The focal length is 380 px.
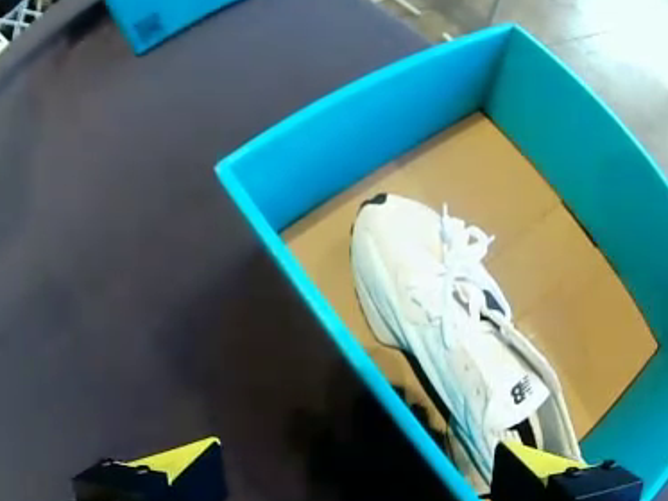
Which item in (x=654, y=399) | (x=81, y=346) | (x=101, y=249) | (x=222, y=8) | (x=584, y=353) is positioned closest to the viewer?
(x=654, y=399)

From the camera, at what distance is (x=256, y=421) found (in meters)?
0.314

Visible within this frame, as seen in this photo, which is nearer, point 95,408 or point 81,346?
point 95,408

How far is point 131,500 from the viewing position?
58mm

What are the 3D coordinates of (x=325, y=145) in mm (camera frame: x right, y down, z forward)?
(-8, -83, 291)

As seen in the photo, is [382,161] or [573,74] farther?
[382,161]

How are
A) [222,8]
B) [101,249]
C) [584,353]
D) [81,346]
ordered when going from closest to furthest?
[584,353] < [81,346] < [101,249] < [222,8]

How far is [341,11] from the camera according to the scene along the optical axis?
0.487 m

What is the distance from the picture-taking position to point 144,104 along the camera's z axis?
17.57 inches

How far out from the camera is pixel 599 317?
0.324 meters

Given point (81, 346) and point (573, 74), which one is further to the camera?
point (81, 346)

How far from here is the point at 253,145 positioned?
24.1 centimetres

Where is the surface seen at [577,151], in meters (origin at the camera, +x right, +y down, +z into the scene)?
(0.234, -0.108, 0.308)

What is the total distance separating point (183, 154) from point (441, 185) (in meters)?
0.291

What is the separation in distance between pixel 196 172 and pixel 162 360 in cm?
20.6

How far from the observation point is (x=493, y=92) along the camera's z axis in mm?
365

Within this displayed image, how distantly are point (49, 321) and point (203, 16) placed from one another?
49.5 cm

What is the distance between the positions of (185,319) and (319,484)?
20.3cm

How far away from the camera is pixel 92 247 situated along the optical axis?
38.1 cm

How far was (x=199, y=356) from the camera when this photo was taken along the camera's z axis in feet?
1.102

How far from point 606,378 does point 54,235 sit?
0.672m

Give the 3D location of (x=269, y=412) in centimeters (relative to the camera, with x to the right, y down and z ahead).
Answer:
(-6.1, 14.5, 31.6)

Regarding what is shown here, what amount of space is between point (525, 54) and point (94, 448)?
593 millimetres
